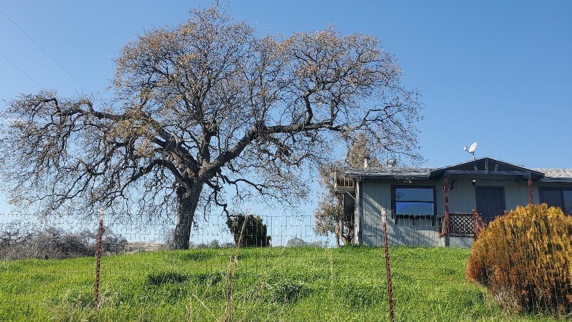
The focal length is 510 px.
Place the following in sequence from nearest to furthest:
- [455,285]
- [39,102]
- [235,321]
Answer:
[235,321] → [455,285] → [39,102]

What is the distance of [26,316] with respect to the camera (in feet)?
28.7

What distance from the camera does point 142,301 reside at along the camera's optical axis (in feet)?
33.2

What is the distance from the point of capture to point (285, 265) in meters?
13.5

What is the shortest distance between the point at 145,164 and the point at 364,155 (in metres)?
10.8

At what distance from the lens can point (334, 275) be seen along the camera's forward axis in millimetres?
12180

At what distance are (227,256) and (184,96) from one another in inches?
358

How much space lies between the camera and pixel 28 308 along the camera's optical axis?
9.30 m

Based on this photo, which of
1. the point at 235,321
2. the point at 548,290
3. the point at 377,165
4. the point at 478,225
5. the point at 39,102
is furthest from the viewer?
the point at 377,165

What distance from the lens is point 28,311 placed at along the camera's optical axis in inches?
360

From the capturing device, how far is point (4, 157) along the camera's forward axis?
2197 centimetres

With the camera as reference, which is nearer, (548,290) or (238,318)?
(238,318)

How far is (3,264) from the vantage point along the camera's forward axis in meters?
15.9

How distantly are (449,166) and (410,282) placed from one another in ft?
35.3

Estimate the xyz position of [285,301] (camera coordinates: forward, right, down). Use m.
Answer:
(9.77, -0.01, 2.68)

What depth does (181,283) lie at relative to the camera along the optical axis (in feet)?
37.9

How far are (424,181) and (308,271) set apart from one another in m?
11.9

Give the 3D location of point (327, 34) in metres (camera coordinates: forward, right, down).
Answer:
(23.25, 1.87, -5.74)

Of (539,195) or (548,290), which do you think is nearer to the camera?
(548,290)

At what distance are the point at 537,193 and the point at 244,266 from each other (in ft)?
50.2

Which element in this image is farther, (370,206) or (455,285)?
(370,206)

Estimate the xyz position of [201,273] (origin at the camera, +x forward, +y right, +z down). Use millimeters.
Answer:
(12336, -2031, 2719)

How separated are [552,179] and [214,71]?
1545cm
